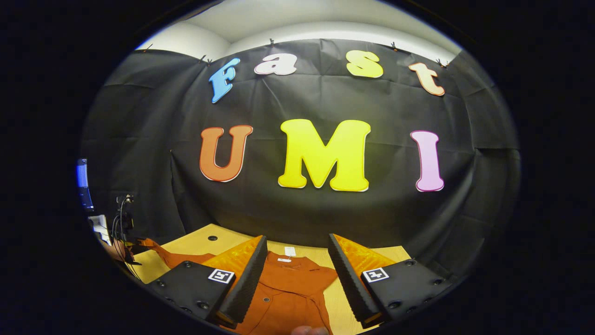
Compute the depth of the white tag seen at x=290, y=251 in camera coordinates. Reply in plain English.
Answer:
592mm or so.
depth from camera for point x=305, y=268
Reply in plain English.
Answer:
Estimated at 450mm.
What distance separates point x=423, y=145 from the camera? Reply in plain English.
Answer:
489mm from the camera.
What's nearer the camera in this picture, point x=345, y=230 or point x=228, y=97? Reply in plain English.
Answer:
It's point x=345, y=230.
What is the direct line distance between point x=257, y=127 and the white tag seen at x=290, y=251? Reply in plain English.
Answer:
roughly 665mm
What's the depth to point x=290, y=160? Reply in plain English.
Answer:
Estimated at 604mm.
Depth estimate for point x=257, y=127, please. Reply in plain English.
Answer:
Its depth is about 638mm.
